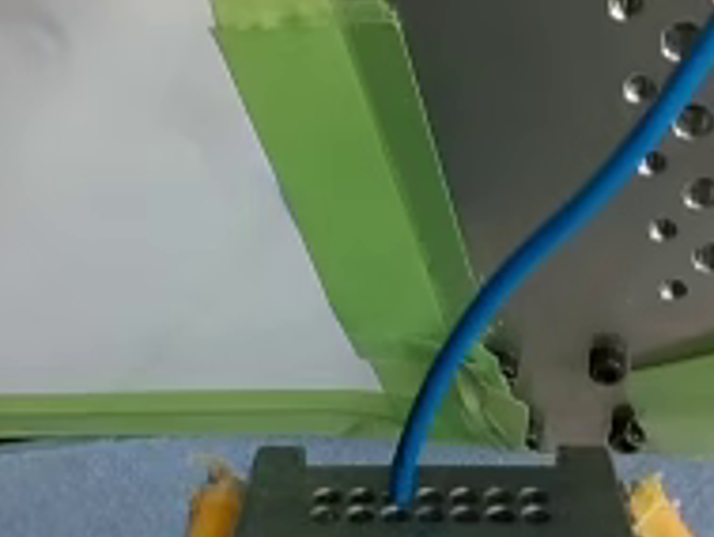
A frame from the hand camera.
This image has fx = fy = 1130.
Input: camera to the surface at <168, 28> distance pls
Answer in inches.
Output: 10.6 inches or so.
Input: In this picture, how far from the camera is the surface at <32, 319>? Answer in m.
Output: It's 0.370 meters away.
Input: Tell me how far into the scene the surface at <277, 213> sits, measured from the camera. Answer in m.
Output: That's 0.305 meters.
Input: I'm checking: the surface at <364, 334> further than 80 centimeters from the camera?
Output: No
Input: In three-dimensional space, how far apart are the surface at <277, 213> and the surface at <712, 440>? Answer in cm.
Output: Approximately 13.5 centimeters.
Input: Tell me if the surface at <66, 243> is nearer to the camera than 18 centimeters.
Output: No
